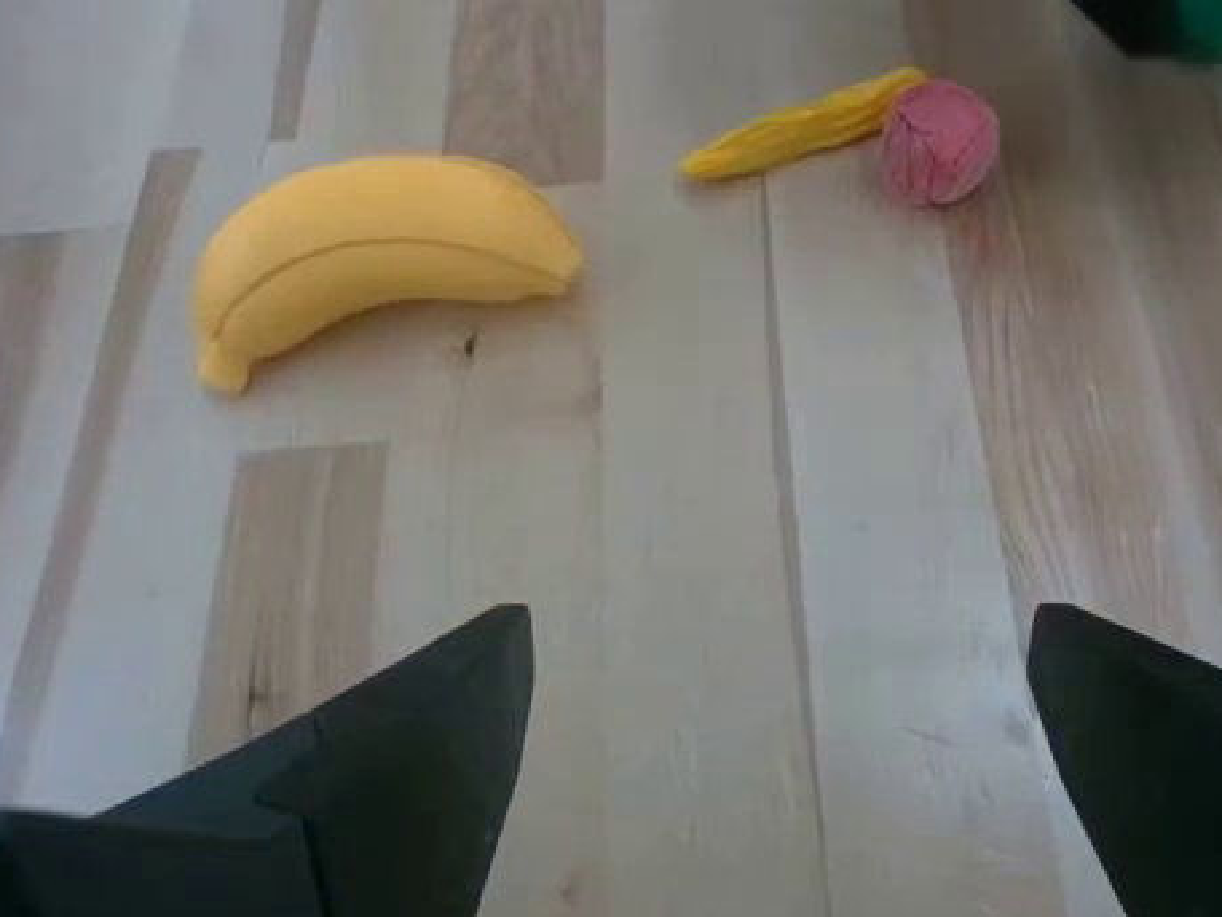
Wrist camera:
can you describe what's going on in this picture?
a few toy-like things are lying on a pale wooden surface made of mixed light and brown planks. there's a curved yellow one on the left, and a thin yellow piece touching a round pink one near the top right. dark gripper fingers poke in from the bottom corners, and something dark and green is cut off at the top right corner.
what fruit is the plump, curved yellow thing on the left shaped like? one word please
banana
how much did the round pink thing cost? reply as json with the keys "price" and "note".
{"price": null, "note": "can't tell the price from a photo"}
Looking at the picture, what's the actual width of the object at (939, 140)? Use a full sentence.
From the image, the width of the object at (939, 140) is estimated at 27 millimeters.
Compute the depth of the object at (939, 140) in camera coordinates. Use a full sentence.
The object at (939, 140) sits 206 millimeters from the camera.
